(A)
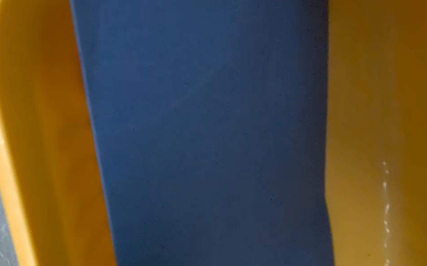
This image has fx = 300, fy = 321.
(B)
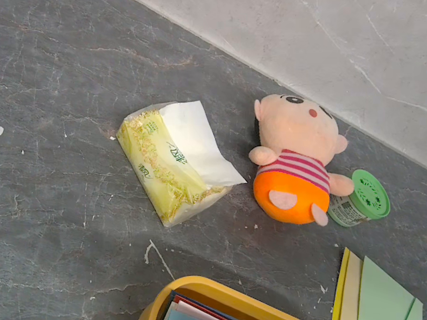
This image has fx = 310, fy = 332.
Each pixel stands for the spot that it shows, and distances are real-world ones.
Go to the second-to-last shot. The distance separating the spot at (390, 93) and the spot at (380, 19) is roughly 1.3 inches.
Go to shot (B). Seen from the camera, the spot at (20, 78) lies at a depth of 13.3 inches.
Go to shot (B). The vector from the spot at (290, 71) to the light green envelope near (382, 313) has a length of 15.3 inches.
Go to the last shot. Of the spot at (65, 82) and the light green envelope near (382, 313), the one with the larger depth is the light green envelope near (382, 313).
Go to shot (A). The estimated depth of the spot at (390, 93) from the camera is 6.0 inches.
